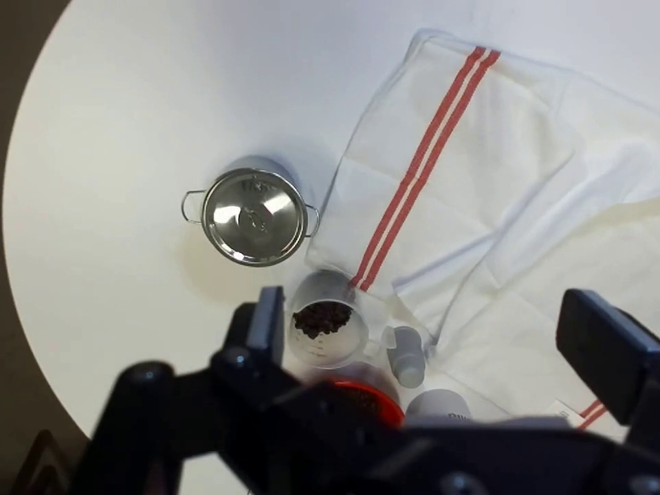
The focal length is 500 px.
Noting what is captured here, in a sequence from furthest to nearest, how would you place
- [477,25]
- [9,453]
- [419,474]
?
[9,453] > [477,25] > [419,474]

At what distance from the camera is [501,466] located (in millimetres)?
87

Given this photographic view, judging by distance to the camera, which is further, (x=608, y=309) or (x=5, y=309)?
(x=5, y=309)

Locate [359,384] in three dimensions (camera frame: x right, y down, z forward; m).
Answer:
(0.034, 0.158, 0.581)

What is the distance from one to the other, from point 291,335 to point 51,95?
13.71 inches

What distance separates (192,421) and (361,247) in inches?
18.35

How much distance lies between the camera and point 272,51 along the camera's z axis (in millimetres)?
492

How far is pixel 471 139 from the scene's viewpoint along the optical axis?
0.525 metres

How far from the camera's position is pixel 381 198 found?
1.798 ft

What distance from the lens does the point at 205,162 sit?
1.744 ft

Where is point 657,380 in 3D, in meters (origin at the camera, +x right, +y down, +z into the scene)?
(0.070, 0.029, 0.109)

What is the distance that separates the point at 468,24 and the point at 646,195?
0.857ft

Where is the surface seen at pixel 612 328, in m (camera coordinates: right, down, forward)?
(0.075, 0.022, 0.136)

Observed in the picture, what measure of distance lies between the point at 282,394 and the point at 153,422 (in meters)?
0.024

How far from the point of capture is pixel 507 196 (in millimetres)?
549

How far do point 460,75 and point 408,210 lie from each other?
0.482 ft

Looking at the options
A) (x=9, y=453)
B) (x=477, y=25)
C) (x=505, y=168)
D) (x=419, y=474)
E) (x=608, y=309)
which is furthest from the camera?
(x=9, y=453)

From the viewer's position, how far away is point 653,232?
57.4cm

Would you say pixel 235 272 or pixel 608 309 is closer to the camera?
pixel 608 309

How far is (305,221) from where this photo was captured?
0.489 metres

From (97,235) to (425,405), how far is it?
1.439 feet

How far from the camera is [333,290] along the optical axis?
0.527 meters

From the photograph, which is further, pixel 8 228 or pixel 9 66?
pixel 9 66
